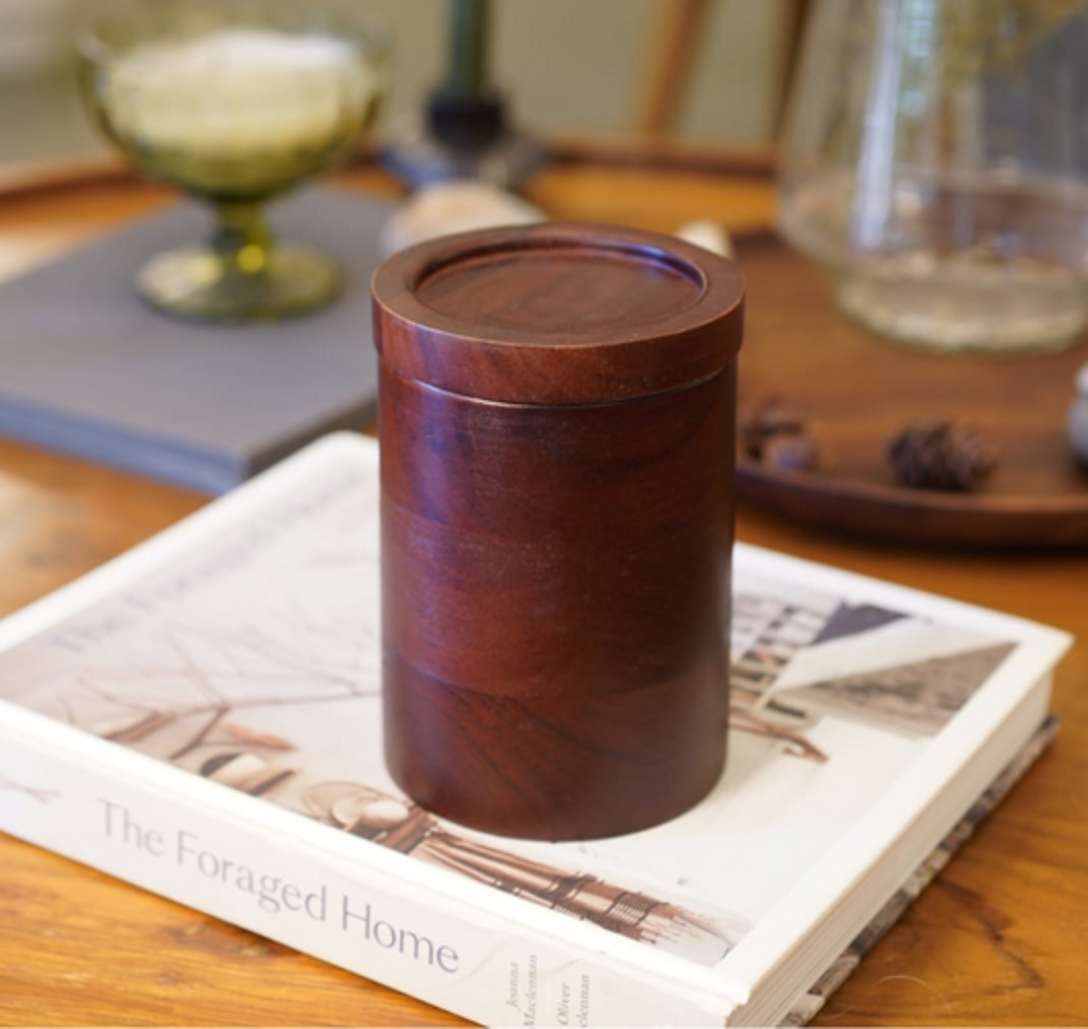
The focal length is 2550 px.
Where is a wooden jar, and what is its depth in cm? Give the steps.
Pixel: (558, 525)
Edge pixels: (552, 838), (558, 225)
Apparent size = √((558 - 552)² + (838 - 225)²) = 613 px
Actual size ≈ 14.3 cm
Depth = focal length · actual size / apparent size = 2550 · 14.3 / 613 = 59.5 cm
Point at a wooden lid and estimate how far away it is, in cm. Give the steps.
Pixel: (558, 313)
Edge pixels: (374, 313), (742, 313)
Apparent size = 742 - 374 = 368 px
Actual size ≈ 8.5 cm
Depth = focal length · actual size / apparent size = 2550 · 8.5 / 368 = 58.9 cm
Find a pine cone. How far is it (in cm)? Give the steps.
Pixel: (942, 456)
Edge pixels: (888, 452), (997, 462)
Apparent size = √((997 - 888)² + (462 - 452)²) = 109 px
Actual size ≈ 3.4 cm
Depth = focal length · actual size / apparent size = 2550 · 3.4 / 109 = 79.5 cm
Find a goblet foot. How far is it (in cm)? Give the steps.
Pixel: (237, 286)
Edge pixels: (137, 286), (339, 282)
Apparent size = √((339 - 137)² + (286 - 282)²) = 202 px
Actual size ≈ 7.5 cm
Depth = focal length · actual size / apparent size = 2550 · 7.5 / 202 = 94.7 cm
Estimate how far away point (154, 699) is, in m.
0.662
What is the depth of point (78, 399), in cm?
85.2
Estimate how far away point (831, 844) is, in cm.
61.7
